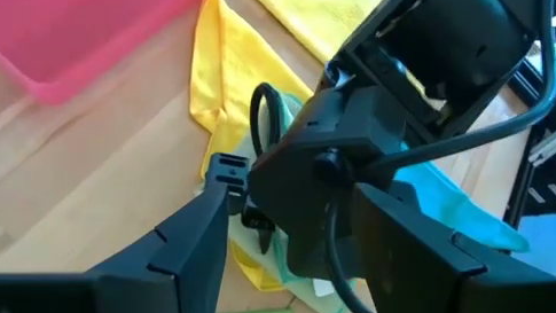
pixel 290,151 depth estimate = 176 millimeters
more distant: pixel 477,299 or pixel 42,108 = Pixel 42,108
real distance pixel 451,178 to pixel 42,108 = 532 millimeters
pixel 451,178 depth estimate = 561 millimeters
